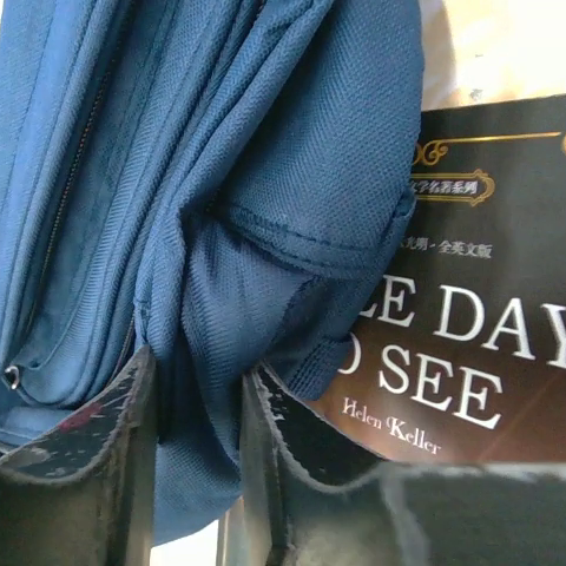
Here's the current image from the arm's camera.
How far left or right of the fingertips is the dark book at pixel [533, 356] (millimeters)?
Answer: 74 right
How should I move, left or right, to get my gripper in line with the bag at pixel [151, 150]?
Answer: left
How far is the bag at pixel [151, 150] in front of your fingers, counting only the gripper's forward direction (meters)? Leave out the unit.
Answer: 0.029
